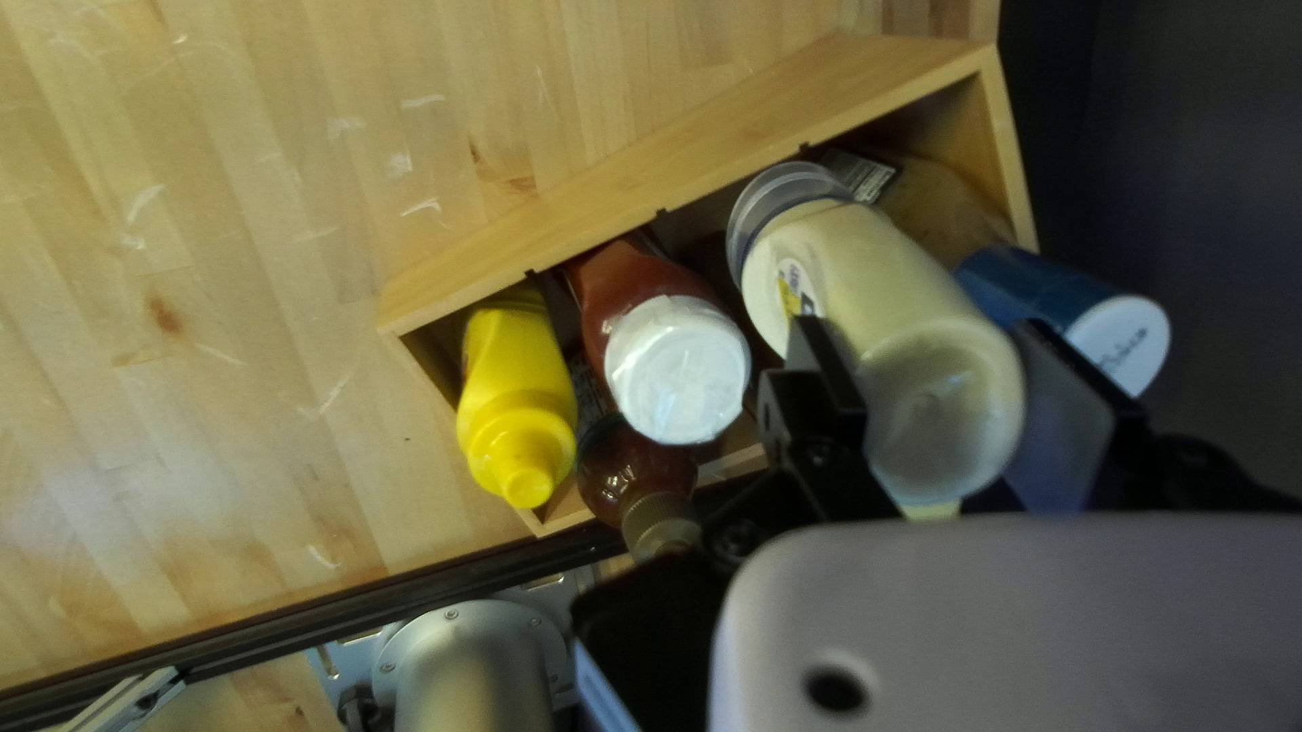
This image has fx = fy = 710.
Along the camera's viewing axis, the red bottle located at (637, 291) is 26.8 cm out.
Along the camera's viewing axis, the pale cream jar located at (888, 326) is 14.5 cm out.
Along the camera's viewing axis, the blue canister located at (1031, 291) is 22.7 cm out.
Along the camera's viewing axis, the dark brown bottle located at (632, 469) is 30.5 cm out.
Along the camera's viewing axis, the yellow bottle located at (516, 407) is 26.1 cm out.
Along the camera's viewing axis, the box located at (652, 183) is 31.0 cm out.
